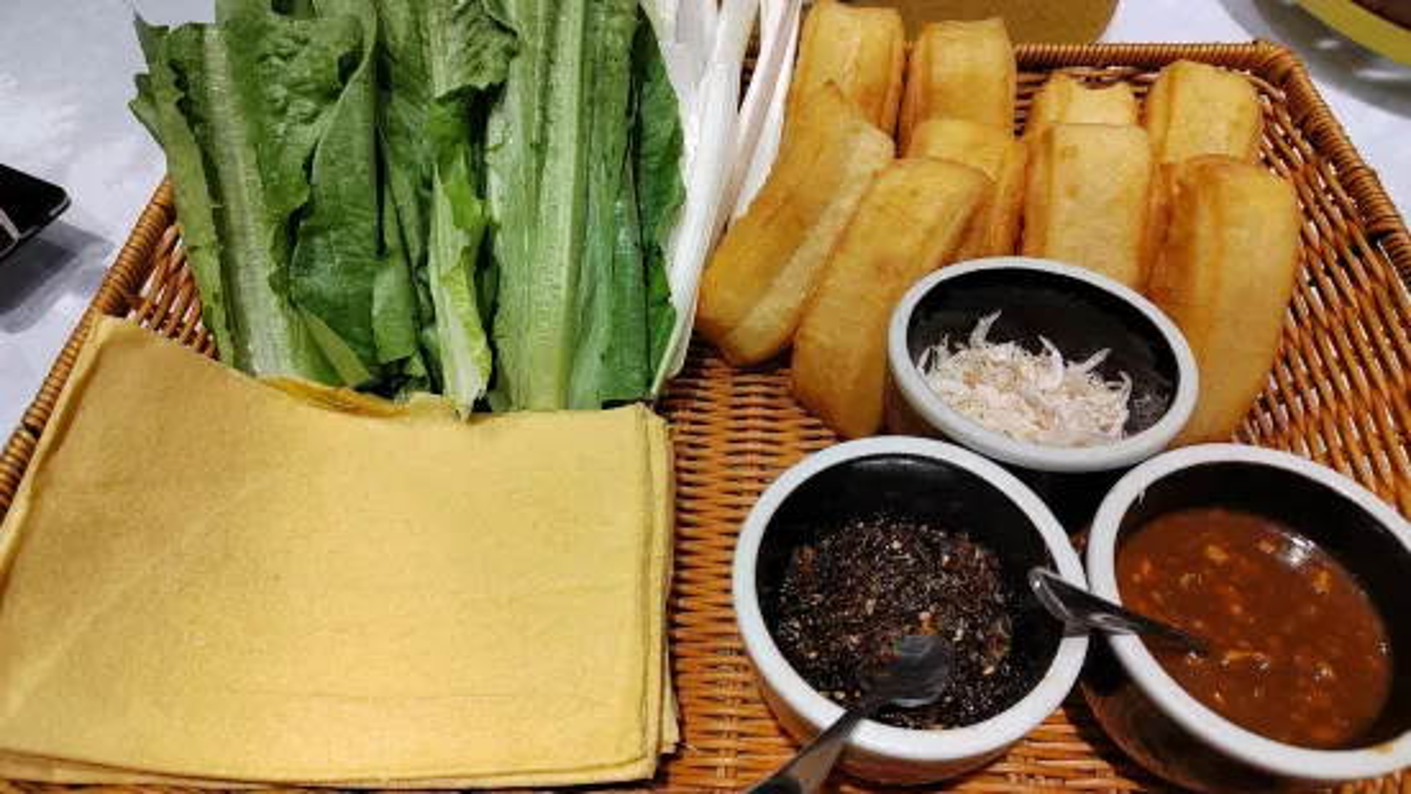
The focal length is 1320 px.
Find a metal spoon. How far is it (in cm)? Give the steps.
Location: (1102, 613)
Edge pixels: (1030, 585), (1209, 651)
Apparent size = sqrt((1209 - 1030)^2 + (651 - 585)^2) = 191 px
Physical size ≈ 4.9 cm
Depth = focal length * physical size / apparent size = 1320 * 4.9 / 191 = 33.9 cm
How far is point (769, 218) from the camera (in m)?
0.440
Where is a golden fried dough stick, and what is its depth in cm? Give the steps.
Location: (1227, 283)
Edge pixels: (1220, 439), (1233, 157)
Apparent size = sqrt((1233 - 1220)^2 + (439 - 157)^2) = 282 px
Physical size ≈ 8.7 cm
Depth = focal length * physical size / apparent size = 1320 * 8.7 / 282 = 40.7 cm
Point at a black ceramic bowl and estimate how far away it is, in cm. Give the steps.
Location: (933, 503)
Edge pixels: (815, 454), (1010, 744)
Apparent size = sqrt((1010 - 815)^2 + (744 - 454)^2) = 349 px
Physical size ≈ 9.6 cm
Depth = focal length * physical size / apparent size = 1320 * 9.6 / 349 = 36.3 cm
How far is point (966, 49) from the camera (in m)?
0.472
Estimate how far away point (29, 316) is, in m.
0.499
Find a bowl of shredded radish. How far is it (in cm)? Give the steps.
Location: (1038, 367)
Edge pixels: (889, 341), (1194, 393)
Apparent size = sqrt((1194 - 889)^2 + (393 - 341)^2) = 309 px
Physical size ≈ 9.5 cm
Depth = focal length * physical size / apparent size = 1320 * 9.5 / 309 = 40.6 cm
